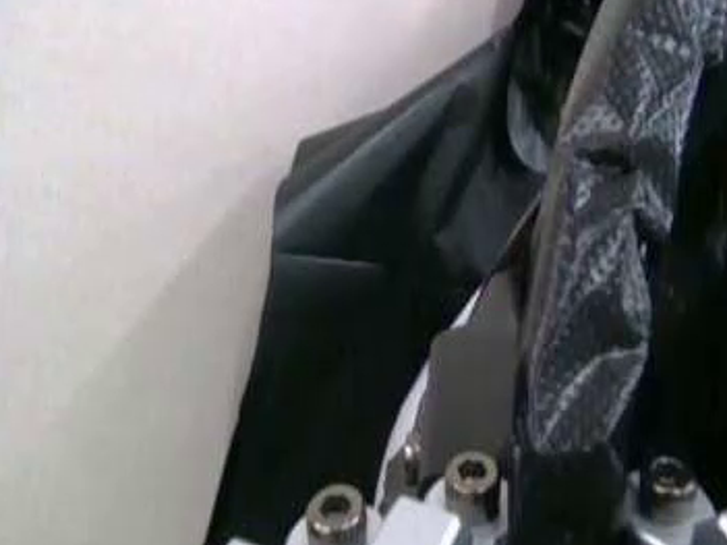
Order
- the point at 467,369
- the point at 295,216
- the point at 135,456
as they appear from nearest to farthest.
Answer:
1. the point at 467,369
2. the point at 295,216
3. the point at 135,456

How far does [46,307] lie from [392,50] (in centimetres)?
20.0

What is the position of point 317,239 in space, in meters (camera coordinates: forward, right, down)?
(0.316, -0.019, -0.011)

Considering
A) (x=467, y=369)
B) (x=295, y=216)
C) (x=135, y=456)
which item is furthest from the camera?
(x=135, y=456)

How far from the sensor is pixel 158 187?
1.176 feet

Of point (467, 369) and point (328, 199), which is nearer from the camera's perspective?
point (467, 369)

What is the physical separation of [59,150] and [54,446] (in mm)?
113

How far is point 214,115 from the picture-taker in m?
0.359

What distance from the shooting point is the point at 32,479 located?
36.8 cm

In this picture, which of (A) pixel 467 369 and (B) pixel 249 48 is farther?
(B) pixel 249 48

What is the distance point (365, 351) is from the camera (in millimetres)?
336

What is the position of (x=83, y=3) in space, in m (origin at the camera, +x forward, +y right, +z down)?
(0.339, -0.127, -0.093)

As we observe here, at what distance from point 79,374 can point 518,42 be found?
26.2 cm

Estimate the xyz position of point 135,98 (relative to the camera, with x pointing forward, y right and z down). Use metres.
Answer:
(0.350, -0.108, -0.063)

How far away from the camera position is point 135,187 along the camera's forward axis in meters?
0.356

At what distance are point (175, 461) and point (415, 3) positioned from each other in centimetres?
22.8

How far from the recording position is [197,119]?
1.172ft

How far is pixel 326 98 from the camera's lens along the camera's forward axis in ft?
1.210

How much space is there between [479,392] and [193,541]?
0.320m

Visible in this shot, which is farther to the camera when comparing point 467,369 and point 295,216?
point 295,216

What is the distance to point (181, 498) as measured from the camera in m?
0.387

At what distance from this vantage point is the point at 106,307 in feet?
1.190

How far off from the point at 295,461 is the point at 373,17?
0.585ft
